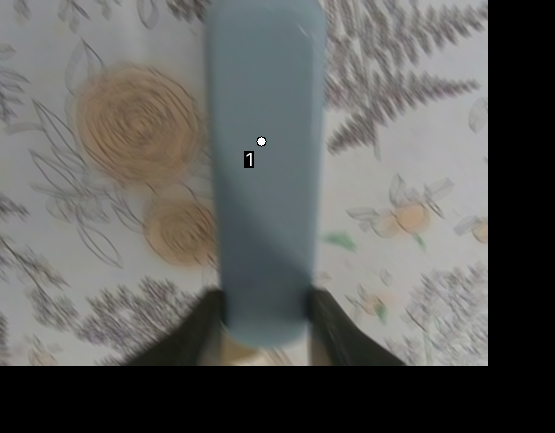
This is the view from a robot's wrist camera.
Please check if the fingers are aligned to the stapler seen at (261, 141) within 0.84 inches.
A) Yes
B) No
B
